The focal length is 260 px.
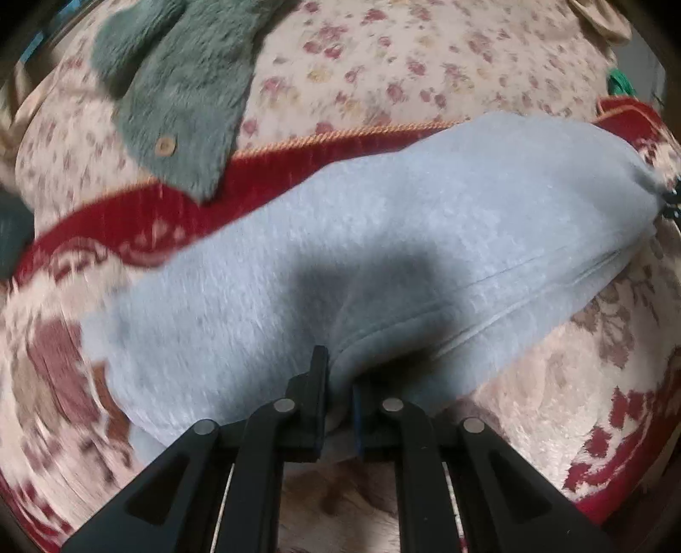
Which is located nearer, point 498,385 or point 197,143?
point 498,385

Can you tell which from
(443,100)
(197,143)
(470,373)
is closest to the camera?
(470,373)

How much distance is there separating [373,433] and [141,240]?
32.4cm

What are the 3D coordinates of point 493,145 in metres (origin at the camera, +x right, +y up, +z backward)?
(0.101, 0.091, -0.130)

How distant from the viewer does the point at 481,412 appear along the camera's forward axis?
0.13 meters

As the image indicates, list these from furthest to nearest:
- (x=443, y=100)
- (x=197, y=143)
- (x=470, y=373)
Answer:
(x=443, y=100) > (x=197, y=143) > (x=470, y=373)

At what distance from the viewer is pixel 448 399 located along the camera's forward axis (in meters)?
0.10

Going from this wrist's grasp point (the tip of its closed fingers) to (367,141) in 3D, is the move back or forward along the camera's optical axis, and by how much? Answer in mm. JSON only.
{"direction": "forward", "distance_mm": 154}

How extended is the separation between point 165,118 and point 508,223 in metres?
0.35

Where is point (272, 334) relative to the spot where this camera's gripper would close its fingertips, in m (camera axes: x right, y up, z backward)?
(-0.037, 0.007, -0.013)

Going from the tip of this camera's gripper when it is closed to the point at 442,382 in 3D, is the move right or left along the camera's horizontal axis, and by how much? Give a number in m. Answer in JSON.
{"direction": "right", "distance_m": 0.047}

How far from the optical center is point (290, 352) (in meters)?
0.14

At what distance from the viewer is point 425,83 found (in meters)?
0.26

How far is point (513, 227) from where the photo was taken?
115 mm

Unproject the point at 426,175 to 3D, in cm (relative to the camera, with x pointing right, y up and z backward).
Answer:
(5.2, 6.5, -13.8)

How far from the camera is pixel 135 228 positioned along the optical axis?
0.25 m

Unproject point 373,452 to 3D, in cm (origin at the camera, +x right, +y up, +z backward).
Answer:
(1.0, -4.8, -6.5)

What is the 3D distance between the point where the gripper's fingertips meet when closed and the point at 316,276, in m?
0.04

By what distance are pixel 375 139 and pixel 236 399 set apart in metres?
0.31

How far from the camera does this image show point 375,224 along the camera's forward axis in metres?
0.14

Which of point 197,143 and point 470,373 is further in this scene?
point 197,143

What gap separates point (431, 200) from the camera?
0.439ft

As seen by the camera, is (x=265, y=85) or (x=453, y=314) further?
(x=265, y=85)

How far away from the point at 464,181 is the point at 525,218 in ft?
0.14

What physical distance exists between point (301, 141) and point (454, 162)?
208 millimetres

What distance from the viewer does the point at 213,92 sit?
0.703 feet

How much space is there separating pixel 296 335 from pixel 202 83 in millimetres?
297
